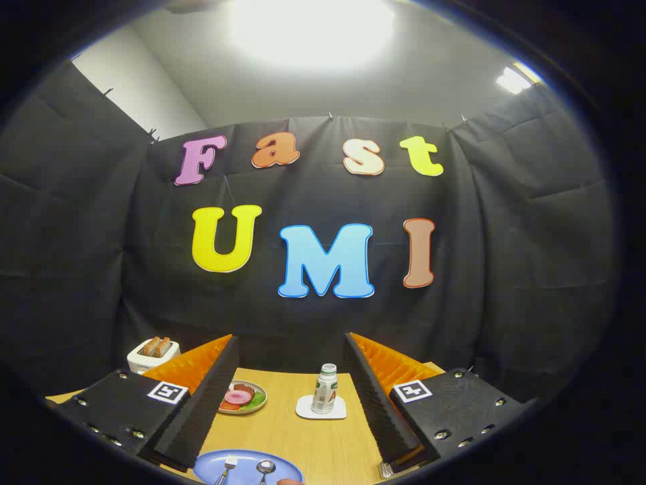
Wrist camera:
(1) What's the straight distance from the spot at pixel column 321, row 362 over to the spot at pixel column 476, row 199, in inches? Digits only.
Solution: 38.6
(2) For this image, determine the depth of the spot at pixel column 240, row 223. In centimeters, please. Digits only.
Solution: 80.6
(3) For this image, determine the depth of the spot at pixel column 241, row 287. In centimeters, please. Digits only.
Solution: 76.4
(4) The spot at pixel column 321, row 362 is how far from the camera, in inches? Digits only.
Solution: 28.3
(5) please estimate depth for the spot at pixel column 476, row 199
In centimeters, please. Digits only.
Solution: 76.2
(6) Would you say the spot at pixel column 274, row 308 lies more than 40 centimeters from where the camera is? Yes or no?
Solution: yes
